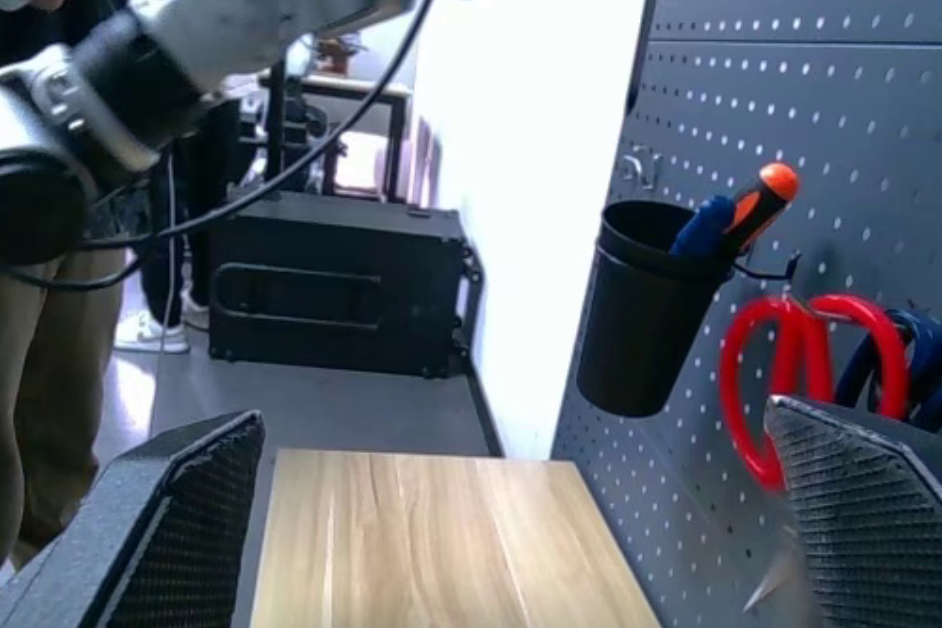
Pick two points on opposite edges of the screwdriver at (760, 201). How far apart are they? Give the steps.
Real size: about 4.6 cm
Endpoints: (722, 243), (790, 171)
Size in the image = sqrt((790 - 722)^2 + (243 - 171)^2) = 99 px
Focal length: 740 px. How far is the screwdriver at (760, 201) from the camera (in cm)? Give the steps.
Depth = focal length * real size / size in the image = 740 * 4.6 / 99 = 34.4 cm
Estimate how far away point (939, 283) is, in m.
0.306
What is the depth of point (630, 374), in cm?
43.5
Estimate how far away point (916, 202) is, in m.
0.318
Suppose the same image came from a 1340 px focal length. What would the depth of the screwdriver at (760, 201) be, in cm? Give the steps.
Depth = focal length * real size / size in the image = 1340 * 4.6 / 99 = 62.3 cm
